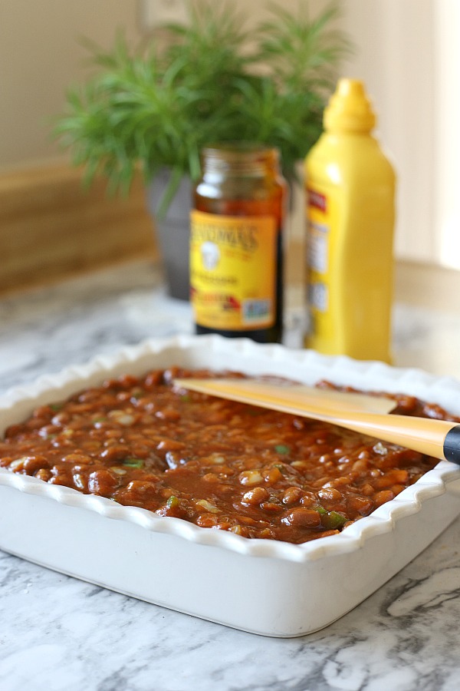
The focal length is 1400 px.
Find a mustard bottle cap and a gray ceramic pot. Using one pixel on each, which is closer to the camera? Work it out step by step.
Mustard bottle cap: pixel (349, 108), depth ≈ 95.8 cm
Gray ceramic pot: pixel (172, 233), depth ≈ 112.9 cm
Comparison: 95.8 < 112.9
Closer to the camera: mustard bottle cap
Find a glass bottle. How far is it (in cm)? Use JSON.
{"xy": [238, 243], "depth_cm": 98.5}
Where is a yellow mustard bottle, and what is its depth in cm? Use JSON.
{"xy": [350, 233], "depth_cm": 96.3}
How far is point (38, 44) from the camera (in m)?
1.200
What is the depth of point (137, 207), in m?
1.296
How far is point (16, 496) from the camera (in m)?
0.756
